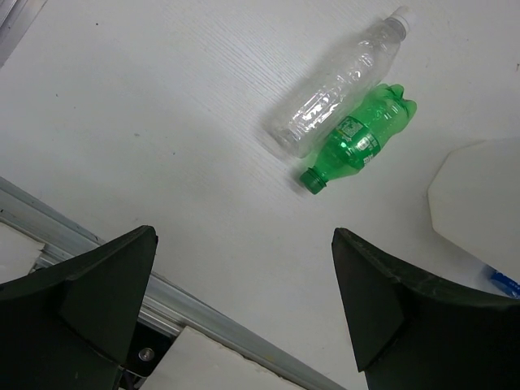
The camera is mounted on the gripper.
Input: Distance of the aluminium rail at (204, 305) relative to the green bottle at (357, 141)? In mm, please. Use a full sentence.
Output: A string stretched from the green bottle to the aluminium rail would measure 295mm.
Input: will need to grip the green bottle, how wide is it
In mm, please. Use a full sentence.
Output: The green bottle is roughly 57mm across.
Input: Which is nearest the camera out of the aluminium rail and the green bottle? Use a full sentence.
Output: Looking at the aluminium rail and the green bottle, what sits nearer the lens is the green bottle.
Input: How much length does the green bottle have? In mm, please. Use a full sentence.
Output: At full length, the green bottle measures close to 157mm.
